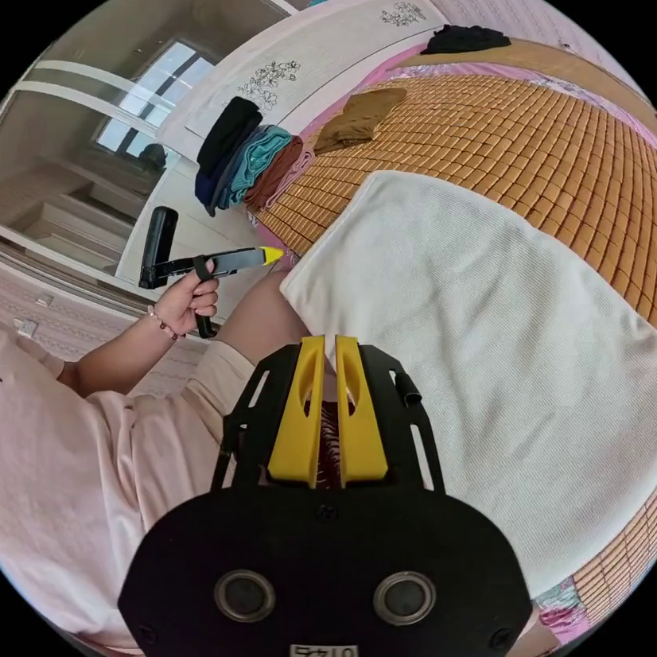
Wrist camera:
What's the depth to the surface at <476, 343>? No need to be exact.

164 mm

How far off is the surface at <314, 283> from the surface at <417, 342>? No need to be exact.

150 mm

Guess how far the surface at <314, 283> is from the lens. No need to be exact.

283 mm

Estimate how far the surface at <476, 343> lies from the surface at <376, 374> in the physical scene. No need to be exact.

128 mm

